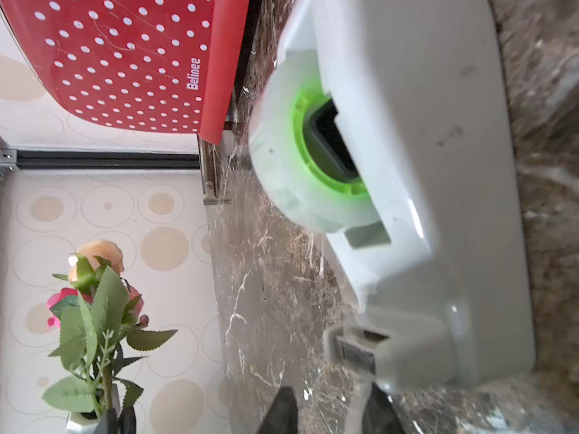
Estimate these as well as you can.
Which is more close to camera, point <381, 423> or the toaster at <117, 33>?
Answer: point <381, 423>
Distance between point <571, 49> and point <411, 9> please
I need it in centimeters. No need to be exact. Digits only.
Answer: 4
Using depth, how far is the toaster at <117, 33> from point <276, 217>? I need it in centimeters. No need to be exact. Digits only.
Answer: 20
